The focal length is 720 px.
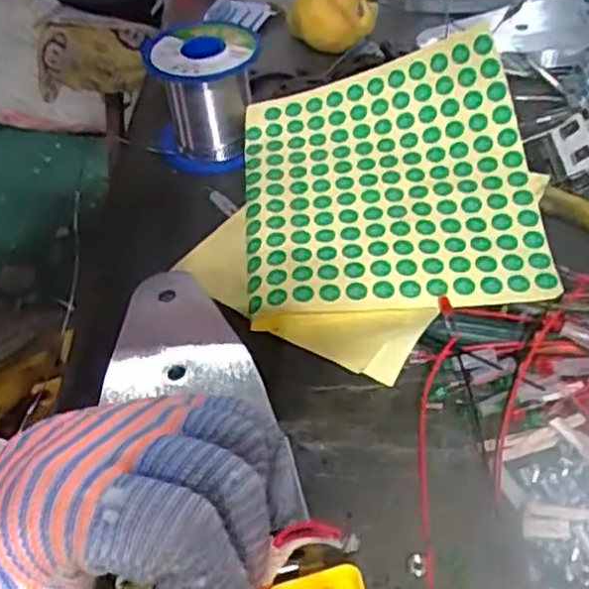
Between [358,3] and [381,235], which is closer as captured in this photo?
[381,235]

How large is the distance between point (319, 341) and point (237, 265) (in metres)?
0.078

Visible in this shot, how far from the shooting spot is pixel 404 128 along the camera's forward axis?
1.263 ft

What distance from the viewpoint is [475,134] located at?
14.67 inches

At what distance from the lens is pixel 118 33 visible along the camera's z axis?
1.129 m

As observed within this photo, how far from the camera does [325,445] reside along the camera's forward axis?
11.50 inches

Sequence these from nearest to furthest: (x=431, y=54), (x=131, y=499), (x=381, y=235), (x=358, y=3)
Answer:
(x=131, y=499) < (x=381, y=235) < (x=431, y=54) < (x=358, y=3)

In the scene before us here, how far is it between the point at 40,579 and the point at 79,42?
1.110m

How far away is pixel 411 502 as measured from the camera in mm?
274

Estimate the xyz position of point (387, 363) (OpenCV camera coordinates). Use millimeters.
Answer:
(39, 29, 306)

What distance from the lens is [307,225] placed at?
13.96 inches

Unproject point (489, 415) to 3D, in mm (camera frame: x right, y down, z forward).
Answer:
(80, 50, 295)

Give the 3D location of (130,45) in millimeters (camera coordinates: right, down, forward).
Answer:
(-262, -398, 1133)

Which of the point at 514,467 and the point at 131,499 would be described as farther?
the point at 514,467

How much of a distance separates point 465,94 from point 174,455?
0.861 feet

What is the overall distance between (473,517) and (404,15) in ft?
1.414

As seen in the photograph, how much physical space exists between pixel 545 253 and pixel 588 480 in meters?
0.108

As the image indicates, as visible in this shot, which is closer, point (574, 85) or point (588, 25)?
point (574, 85)

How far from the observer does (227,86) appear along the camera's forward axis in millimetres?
409

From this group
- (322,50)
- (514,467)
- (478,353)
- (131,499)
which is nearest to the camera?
(131,499)

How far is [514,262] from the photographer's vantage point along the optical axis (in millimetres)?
331

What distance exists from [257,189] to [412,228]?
0.087 metres

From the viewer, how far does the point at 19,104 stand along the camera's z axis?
6.828 ft
